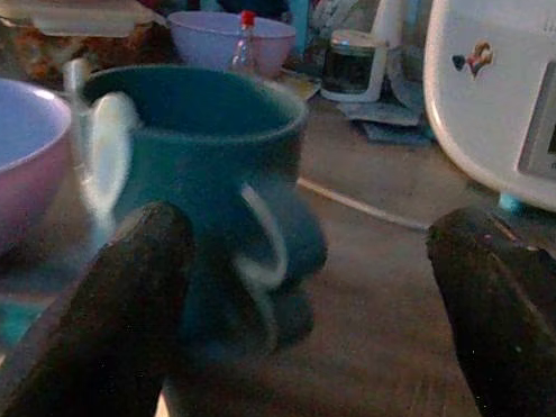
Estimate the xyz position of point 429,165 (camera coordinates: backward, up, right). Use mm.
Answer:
(-351, 33, 117)

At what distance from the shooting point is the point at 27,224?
186 mm

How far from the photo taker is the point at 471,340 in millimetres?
79

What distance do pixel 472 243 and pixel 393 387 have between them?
0.324ft

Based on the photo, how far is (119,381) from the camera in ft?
0.207

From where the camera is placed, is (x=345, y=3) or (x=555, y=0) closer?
(x=555, y=0)

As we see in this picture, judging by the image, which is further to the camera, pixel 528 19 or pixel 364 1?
pixel 364 1

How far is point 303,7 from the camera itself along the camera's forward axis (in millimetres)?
536

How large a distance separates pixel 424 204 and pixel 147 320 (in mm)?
254

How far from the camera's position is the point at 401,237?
0.257 meters

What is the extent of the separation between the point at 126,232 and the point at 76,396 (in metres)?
0.033

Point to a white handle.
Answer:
[112,155]

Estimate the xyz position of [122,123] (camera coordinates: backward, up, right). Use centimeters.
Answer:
(-12.8, 2.4, -4.4)

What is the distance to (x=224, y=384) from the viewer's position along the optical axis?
0.154 m

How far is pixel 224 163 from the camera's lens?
0.410ft

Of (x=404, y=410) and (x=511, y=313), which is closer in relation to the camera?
(x=511, y=313)

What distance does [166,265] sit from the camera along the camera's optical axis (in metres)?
0.078

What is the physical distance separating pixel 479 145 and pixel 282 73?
27.0 cm
